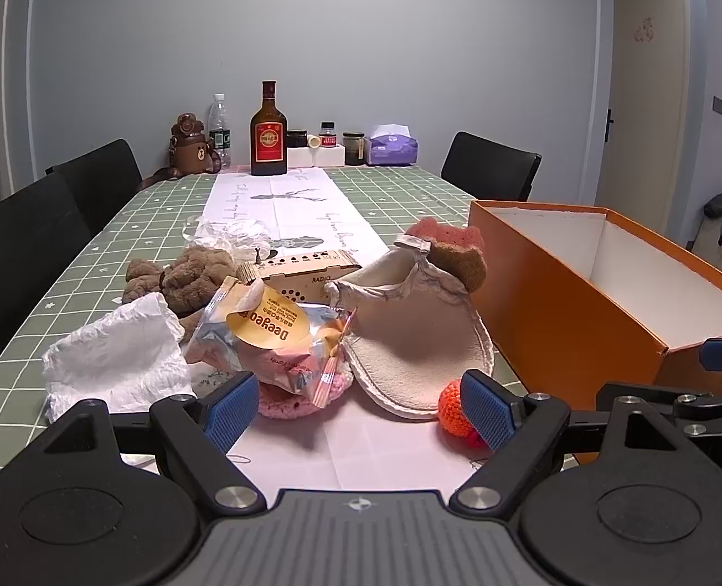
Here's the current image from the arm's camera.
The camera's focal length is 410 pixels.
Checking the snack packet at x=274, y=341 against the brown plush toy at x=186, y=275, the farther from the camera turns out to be the brown plush toy.
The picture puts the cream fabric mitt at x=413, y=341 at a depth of 34.6 cm.
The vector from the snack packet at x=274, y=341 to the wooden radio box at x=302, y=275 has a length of 9.0 cm.
